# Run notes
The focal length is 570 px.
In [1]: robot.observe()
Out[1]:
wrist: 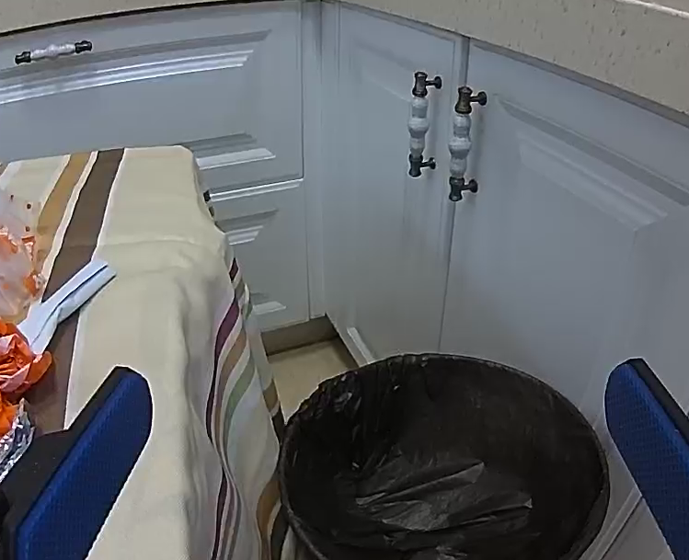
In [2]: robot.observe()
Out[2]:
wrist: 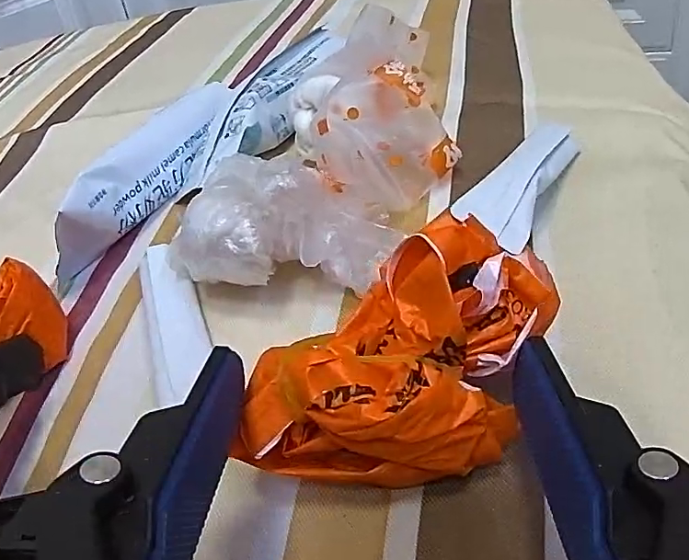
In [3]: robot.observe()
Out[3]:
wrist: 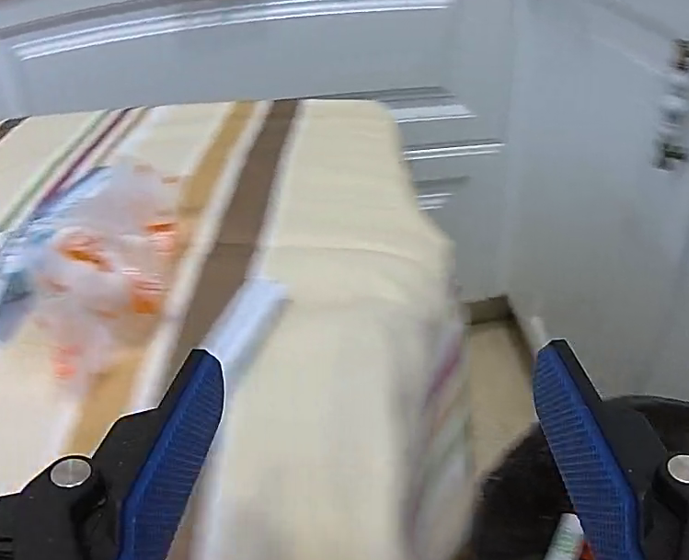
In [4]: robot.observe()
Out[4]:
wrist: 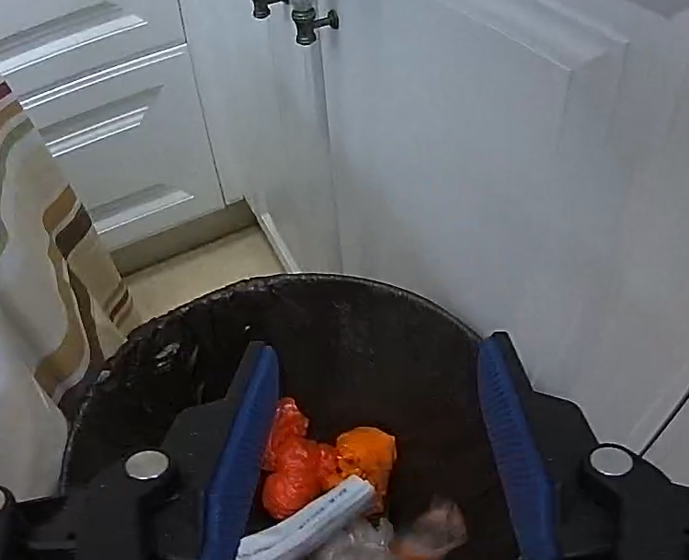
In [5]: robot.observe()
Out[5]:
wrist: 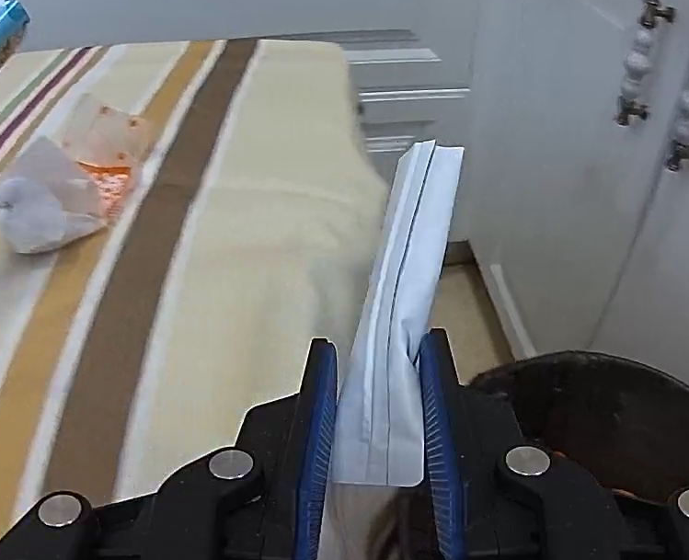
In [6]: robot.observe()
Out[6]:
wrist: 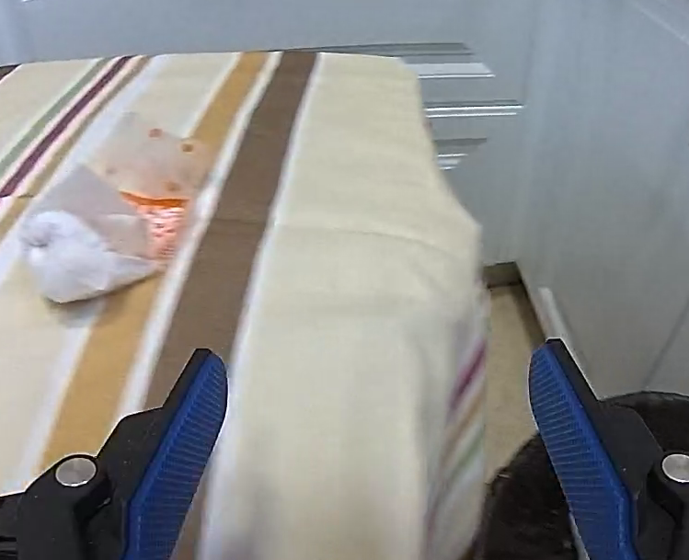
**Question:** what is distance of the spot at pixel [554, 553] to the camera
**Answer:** 0.368 meters

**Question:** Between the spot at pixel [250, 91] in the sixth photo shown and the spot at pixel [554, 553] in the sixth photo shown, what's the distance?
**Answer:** 0.397 meters

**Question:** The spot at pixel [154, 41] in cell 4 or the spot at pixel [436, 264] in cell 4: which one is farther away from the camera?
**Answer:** The spot at pixel [154, 41] in cell 4

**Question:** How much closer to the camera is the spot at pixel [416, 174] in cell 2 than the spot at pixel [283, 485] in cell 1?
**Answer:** 0.212 meters

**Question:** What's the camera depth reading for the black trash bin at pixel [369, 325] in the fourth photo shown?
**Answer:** 0.378 meters

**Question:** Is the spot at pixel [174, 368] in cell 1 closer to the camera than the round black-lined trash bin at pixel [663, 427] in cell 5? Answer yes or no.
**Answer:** Yes

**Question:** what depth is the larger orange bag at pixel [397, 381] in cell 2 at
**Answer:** 0.110 meters

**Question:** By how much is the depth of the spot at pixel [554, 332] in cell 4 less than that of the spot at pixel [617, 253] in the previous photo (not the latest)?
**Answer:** 0.244 meters

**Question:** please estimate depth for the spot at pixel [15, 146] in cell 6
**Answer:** 0.319 meters

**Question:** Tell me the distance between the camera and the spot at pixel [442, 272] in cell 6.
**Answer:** 0.231 meters

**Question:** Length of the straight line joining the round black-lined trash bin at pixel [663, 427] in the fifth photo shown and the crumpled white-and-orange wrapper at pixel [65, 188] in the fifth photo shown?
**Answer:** 0.446 meters

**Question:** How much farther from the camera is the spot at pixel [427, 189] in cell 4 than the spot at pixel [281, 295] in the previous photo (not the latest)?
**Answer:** 0.104 meters

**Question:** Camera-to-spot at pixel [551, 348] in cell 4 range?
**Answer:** 0.279 meters

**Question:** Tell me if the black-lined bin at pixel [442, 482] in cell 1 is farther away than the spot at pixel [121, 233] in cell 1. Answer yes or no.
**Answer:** Yes

